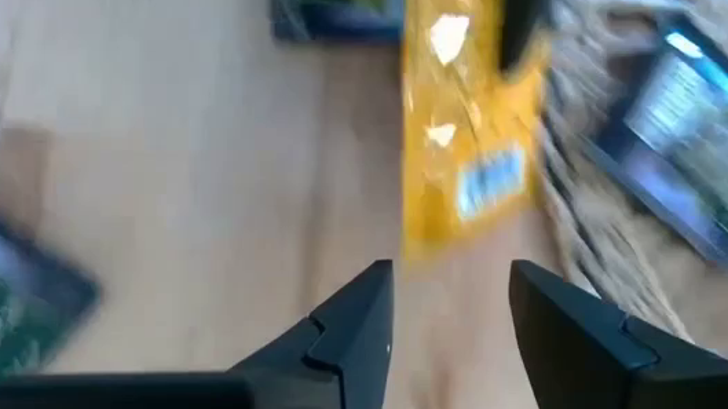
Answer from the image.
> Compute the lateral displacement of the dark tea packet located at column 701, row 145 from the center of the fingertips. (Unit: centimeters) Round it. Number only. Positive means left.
-9
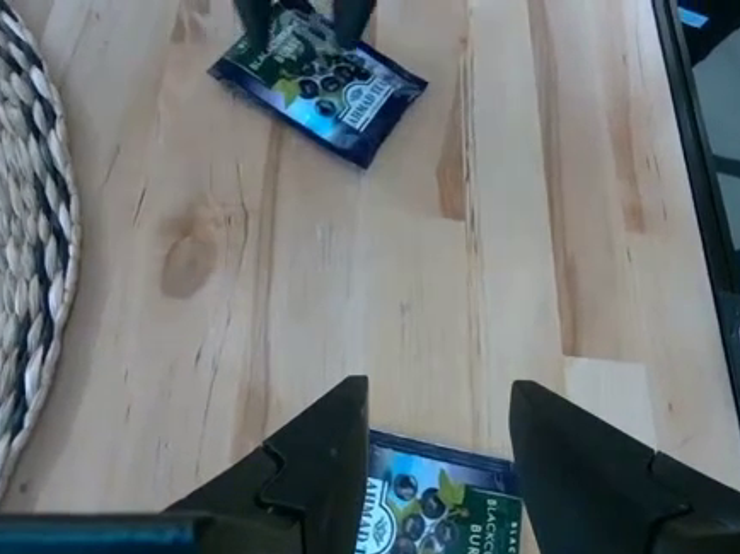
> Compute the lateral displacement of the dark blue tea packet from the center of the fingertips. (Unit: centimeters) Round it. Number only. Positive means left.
+4
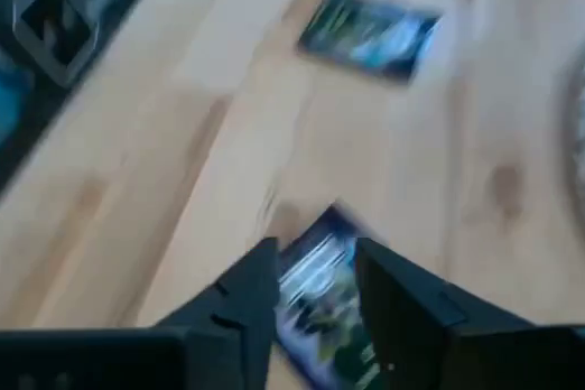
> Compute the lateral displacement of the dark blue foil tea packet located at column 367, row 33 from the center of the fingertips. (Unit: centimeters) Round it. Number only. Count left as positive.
-4
